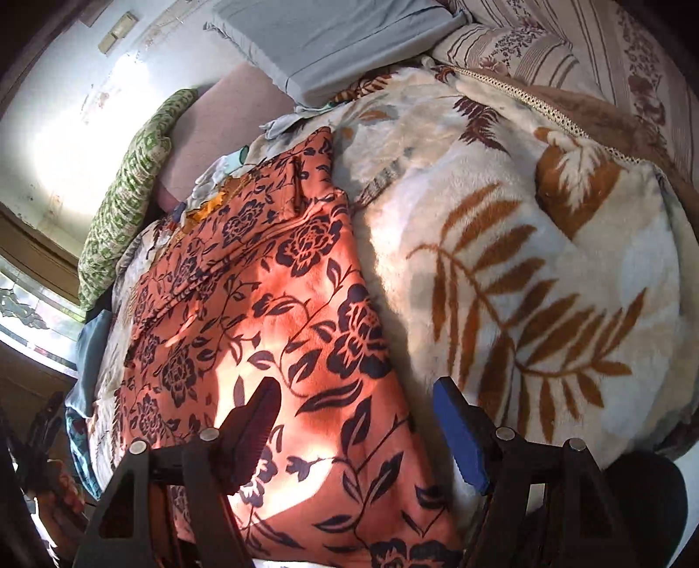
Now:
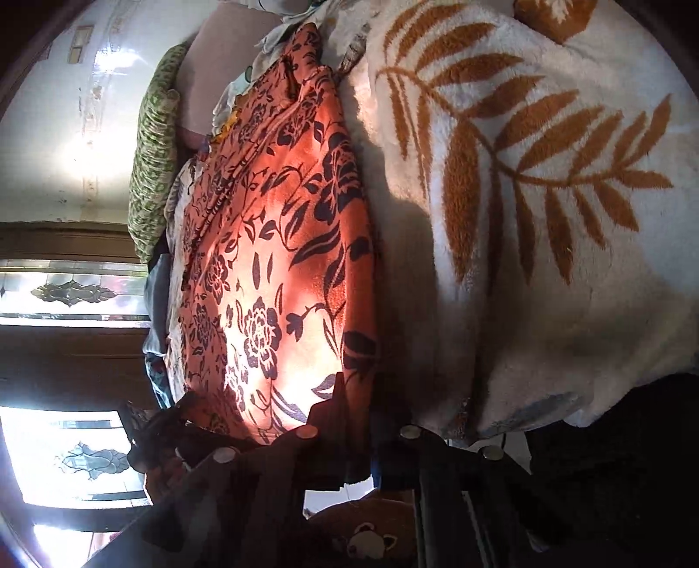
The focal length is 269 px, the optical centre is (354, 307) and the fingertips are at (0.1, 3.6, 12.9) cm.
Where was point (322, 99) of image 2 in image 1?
[339, 234]
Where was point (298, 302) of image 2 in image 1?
[305, 448]
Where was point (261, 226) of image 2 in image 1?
[252, 352]
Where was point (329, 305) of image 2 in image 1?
[350, 460]
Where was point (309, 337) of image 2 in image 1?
[320, 482]
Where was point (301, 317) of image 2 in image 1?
[309, 463]
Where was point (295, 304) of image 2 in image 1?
[302, 449]
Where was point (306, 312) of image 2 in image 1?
[317, 460]
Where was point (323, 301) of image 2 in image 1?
[342, 455]
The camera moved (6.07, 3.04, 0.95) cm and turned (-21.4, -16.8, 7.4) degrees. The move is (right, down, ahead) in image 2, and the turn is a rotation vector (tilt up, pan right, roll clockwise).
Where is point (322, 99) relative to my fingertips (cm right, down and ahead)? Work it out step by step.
Match in image 1: (339, 234)
Lens distortion: too large to triangulate
Depth by eye: about 17.0 cm
Right of the camera: about -2.6 cm
Down from the camera: about -16.9 cm
Offset = (right, down, depth) - fingertips = (-2.6, -16.9, 17.0) - (0.1, 3.6, 12.9) = (-2.7, -20.5, 4.1) cm
Would closing now pinch that exact spot? no
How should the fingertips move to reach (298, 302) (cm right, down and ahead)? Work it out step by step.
Match in image 1: (305, 448)
Lens distortion: large, but it has little effect on this depth
Without the rotation = (305, 448) rotated by (21.4, 16.8, -7.4) degrees = (397, 336)
Shift in x = 397 - 298 = 99 px
Pixels from centre = 397 - 354 = 43 px
Depth = (focal length * move right - pixels from centre * move ahead) / shift = (269 * 6.07 - 43 * 0.95) / 99 = (1632.83 - 40.85) / 99 = 1591.98 / 99 = 16.1 cm
Right of the camera = (x - centre x) * depth / focal length = (298 - 354) * 16.1 / 269 = -3.4 cm
Down from the camera = (y - centre y) * depth / focal length = (302 - 307) * 16.1 / 269 = -0.3 cm
Offset = (right, down, depth) - fingertips = (-3.4, -0.3, 16.1) - (0.1, 3.6, 12.9) = (-3.5, -3.9, 3.2) cm
Would closing now pinch that exact spot? no
